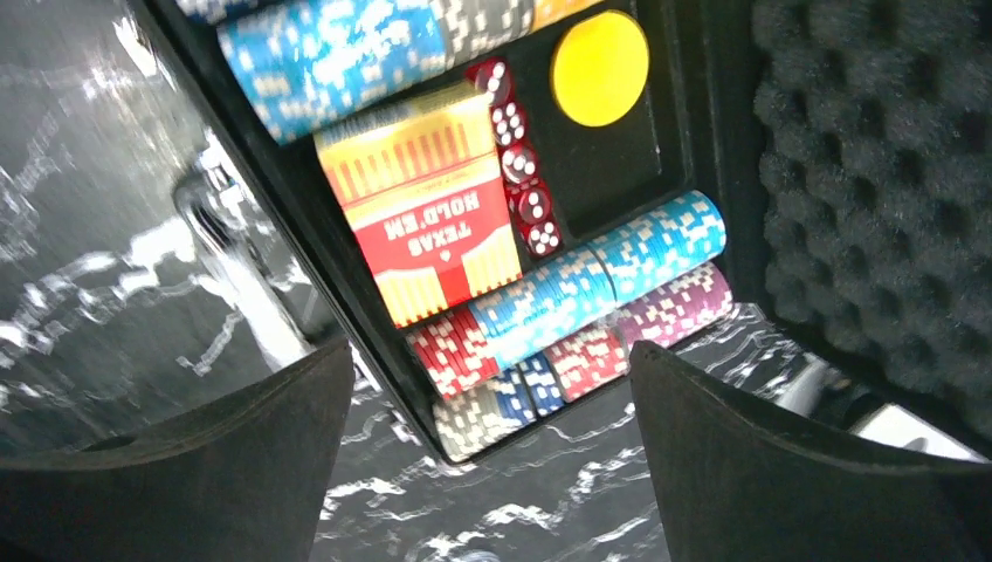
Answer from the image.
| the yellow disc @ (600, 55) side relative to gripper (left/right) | Right. |
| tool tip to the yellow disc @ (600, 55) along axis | 0.145 m. |
